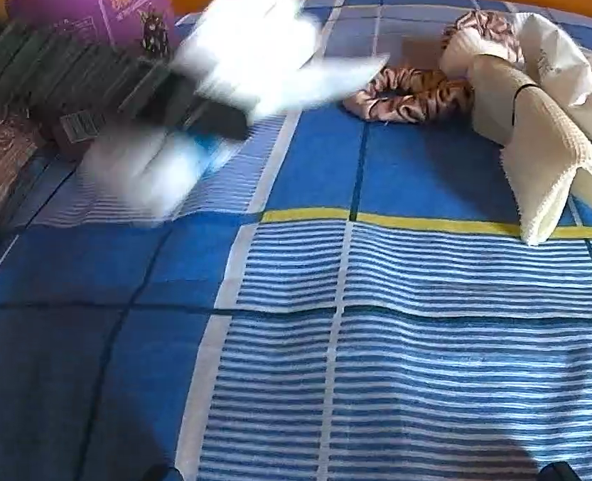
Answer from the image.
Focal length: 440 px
Q1. For this image, is the brown satin scrunchie at (411,94) less than 40 cm away from the camera? Yes or no?
A1. Yes.

Q2. Find the cream folded cloth. Give the pixel, then the depth in cm.
A2. (553,155), 13.5 cm

Q3. Is the blue plaid bedspread at (368,339) more than 7 cm from where the picture was taken? Yes or no?
A3. Yes.

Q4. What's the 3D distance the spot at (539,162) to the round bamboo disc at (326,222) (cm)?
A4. I don't see a round bamboo disc.

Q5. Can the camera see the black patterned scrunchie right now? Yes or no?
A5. No.

